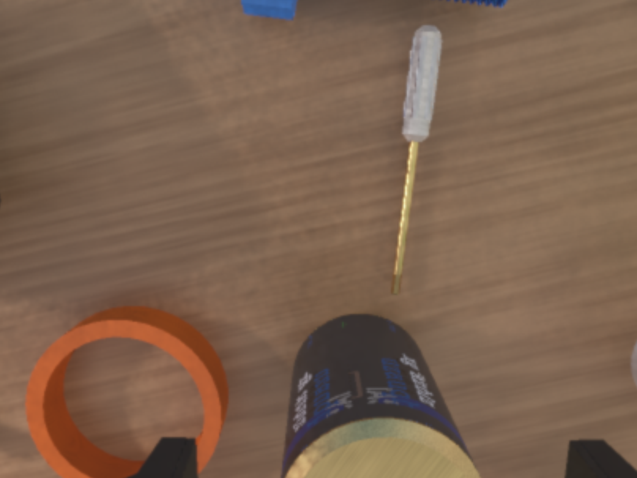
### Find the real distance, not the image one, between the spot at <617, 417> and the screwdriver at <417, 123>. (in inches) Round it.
about 7 inches

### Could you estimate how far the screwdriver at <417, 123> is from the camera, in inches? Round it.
about 11 inches

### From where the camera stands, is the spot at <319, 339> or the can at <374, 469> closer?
the can at <374, 469>

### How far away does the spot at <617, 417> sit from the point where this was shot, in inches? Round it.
about 12 inches

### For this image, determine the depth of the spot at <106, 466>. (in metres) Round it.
about 0.30 metres

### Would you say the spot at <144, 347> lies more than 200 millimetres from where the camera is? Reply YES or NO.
YES

